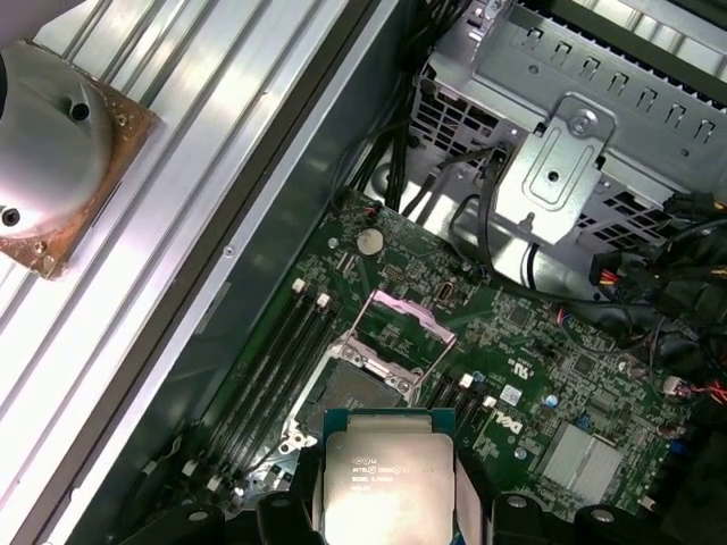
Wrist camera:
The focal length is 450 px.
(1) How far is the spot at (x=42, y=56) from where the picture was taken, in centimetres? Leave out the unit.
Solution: 33.3
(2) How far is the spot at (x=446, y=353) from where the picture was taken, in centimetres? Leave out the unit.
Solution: 32.9
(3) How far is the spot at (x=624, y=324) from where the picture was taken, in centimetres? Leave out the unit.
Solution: 34.5
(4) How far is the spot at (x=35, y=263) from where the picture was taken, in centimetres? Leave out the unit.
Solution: 34.8
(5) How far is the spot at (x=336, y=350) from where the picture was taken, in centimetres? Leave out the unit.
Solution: 32.8
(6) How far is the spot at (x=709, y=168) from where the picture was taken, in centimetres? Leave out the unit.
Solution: 25.5
